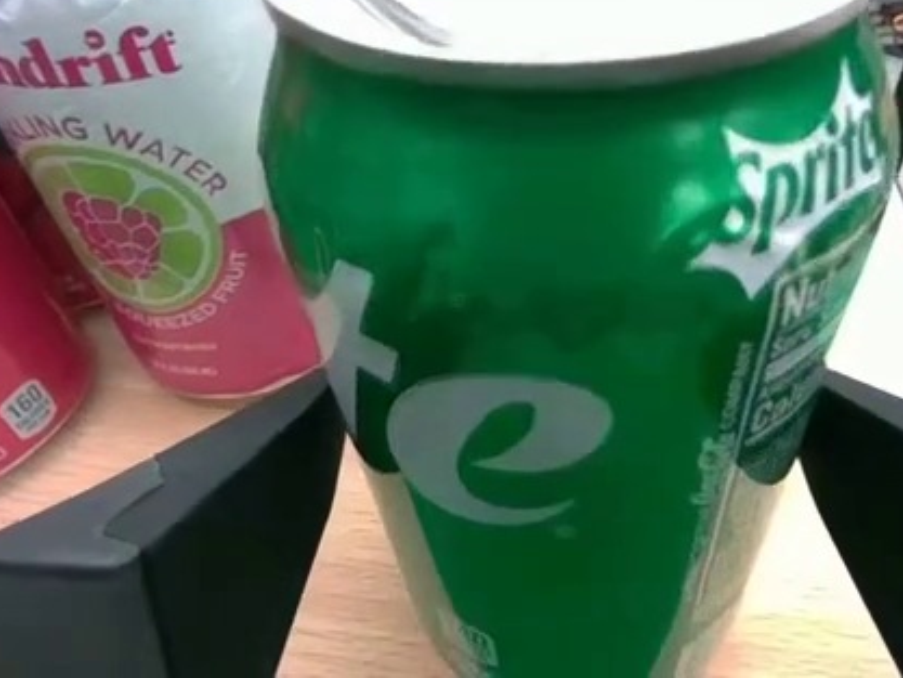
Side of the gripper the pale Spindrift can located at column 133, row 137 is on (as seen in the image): left
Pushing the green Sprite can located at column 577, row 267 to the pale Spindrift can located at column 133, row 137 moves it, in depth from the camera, farther
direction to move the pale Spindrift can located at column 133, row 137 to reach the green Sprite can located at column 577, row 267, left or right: right
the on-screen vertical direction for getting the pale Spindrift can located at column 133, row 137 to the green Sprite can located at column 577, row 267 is down
